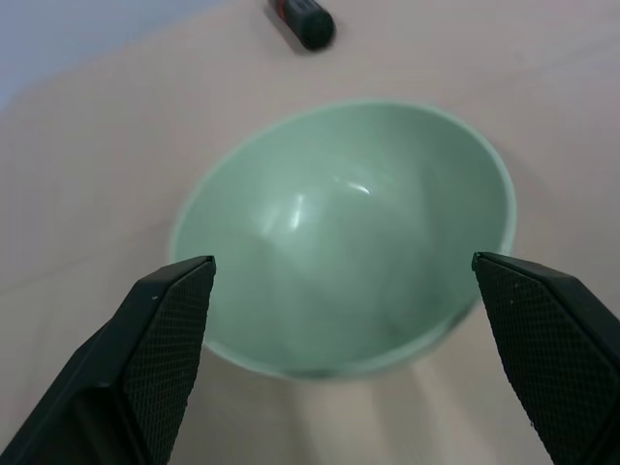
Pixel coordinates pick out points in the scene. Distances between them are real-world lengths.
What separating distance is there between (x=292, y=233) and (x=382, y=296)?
6.4cm

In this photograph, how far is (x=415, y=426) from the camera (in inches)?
5.80

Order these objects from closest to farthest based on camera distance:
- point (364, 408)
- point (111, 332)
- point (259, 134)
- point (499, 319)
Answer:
point (111, 332) < point (499, 319) < point (364, 408) < point (259, 134)

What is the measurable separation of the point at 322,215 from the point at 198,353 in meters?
0.139

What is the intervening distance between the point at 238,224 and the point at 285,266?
3.5 cm

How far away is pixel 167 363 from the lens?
0.226 ft

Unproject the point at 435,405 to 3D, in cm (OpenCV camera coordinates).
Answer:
(4.9, 6.7, 14.9)

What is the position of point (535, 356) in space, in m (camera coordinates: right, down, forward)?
(0.045, 0.024, 0.075)

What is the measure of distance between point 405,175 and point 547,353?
0.462 ft

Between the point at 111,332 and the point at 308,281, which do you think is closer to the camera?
the point at 111,332

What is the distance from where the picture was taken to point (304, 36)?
367 mm

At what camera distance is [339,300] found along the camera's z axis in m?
0.186

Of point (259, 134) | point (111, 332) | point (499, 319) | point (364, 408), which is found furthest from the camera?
point (259, 134)

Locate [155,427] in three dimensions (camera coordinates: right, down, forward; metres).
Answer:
(-0.026, 0.033, 0.064)

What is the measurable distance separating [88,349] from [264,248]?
15.1cm

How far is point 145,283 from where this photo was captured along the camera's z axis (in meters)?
0.075

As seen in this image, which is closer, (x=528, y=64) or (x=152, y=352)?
(x=152, y=352)

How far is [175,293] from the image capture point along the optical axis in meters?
0.075

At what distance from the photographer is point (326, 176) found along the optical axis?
22.0cm

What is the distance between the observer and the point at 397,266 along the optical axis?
0.187 meters

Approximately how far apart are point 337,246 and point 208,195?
7.3 cm

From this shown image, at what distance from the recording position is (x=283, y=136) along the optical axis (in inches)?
8.38
